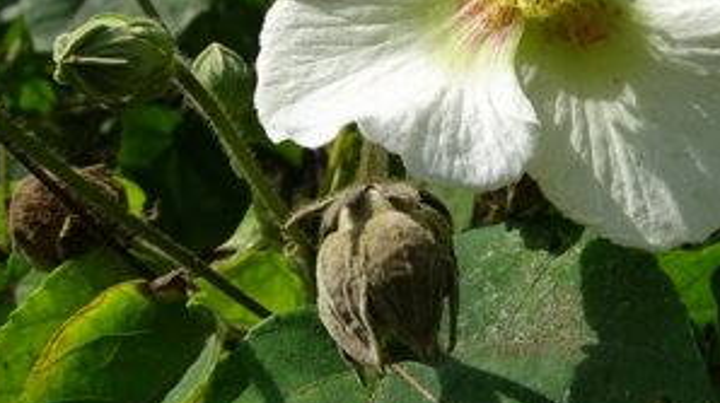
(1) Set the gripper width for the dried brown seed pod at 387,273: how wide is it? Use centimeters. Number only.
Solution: 2.3
